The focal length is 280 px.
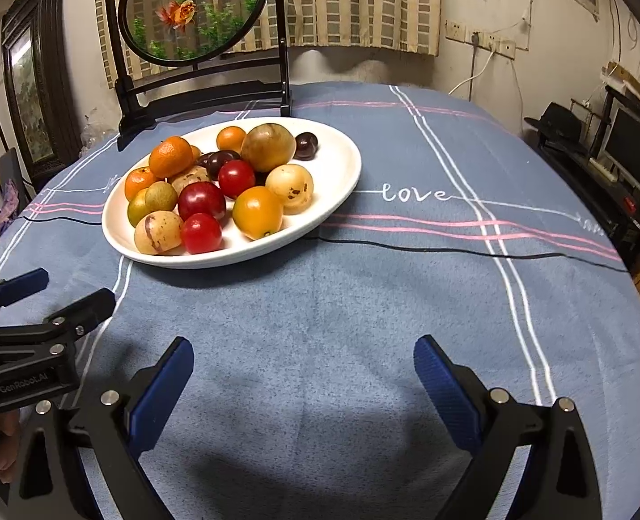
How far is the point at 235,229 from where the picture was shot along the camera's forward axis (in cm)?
21.3

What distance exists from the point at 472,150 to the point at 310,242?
273mm

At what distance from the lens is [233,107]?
1.588 ft

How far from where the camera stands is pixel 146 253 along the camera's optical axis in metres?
0.17

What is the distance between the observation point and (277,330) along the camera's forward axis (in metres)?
0.16

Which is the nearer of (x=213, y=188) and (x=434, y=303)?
(x=434, y=303)

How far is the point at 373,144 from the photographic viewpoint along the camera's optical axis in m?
0.32

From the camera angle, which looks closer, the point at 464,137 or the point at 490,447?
the point at 490,447

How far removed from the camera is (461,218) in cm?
21.5

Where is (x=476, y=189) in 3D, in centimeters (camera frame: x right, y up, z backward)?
(16.3, 7.2, -24.5)

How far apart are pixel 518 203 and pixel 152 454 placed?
36.3 cm

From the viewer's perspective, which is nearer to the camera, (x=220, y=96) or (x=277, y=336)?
(x=277, y=336)

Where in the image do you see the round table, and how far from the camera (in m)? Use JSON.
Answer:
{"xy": [442, 305], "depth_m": 0.164}

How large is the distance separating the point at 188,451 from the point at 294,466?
5.6 centimetres

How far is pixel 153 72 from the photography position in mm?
825

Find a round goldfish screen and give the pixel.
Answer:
(195, 14)

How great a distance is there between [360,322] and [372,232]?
0.08m

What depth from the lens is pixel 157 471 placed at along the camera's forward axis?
0.09 m

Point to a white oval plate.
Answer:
(336, 179)

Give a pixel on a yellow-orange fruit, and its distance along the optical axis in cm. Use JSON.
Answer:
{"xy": [257, 213], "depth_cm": 18.0}

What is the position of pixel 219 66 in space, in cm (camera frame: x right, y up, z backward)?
(-17.8, 35.7, -39.0)
